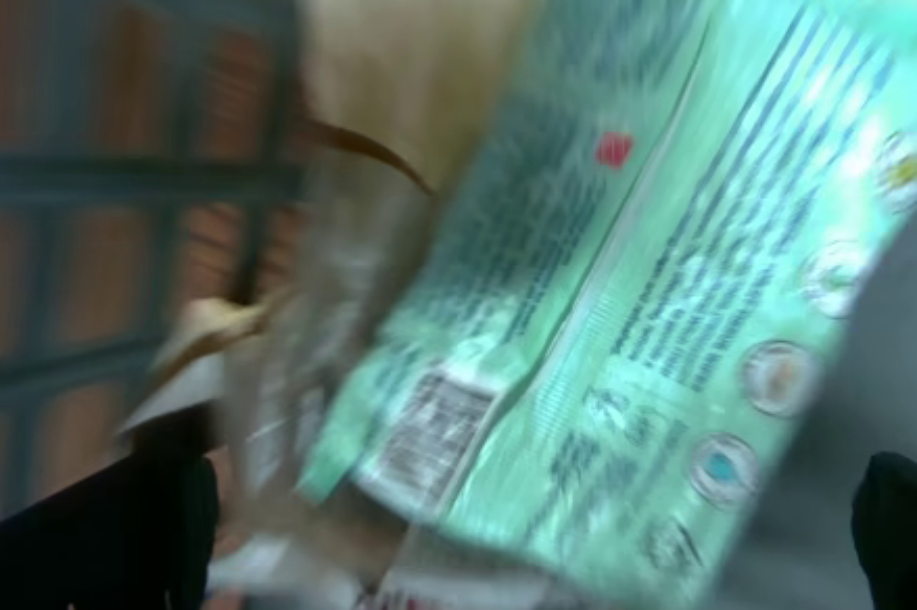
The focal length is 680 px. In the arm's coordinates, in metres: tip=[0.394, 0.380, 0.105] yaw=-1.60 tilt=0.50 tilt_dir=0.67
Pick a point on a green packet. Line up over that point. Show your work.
Green packet: pixel (577, 393)
Going straight down, the gripper lands at: (560, 433)
Gap right in the picture ≈ 0.003 m
Gap up in the picture ≈ 0.007 m
Picture right, in the arm's axes = (cos(yaw), sin(yaw)) = (cos(-1.60), sin(-1.60)) = (-0.029, -1.000)
Picture up, in the arm's axes = (-sin(yaw), cos(yaw)) = (1.000, -0.029)
Move = gap right × picture right + gap up × picture up = 0.003 × (-0.029, -1.000) + 0.007 × (1.000, -0.029) = (0.007, -0.003) m
New position = tip + move = (0.394, 0.380) + (0.007, -0.003) = (0.401, 0.377) m
Length of the move = √(0.007² + (-0.003)²) = 0.008 m
Lined up before the move (within 0.02 m)? 0.008 < 0.02, so yes
